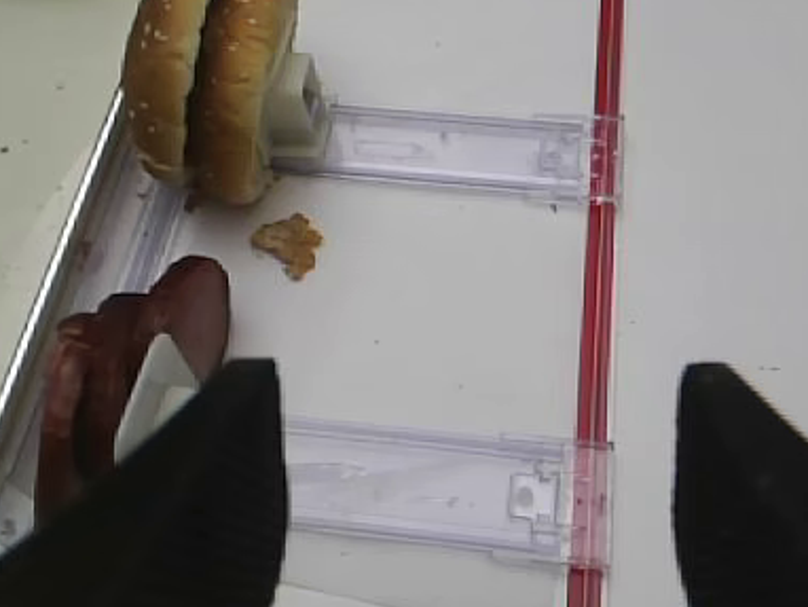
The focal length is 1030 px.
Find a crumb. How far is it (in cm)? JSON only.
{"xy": [290, 244], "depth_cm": 37.8}
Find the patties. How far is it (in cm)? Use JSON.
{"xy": [119, 358], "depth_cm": 29.5}
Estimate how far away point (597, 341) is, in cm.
35.7
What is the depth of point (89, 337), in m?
0.298
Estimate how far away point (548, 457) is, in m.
0.333
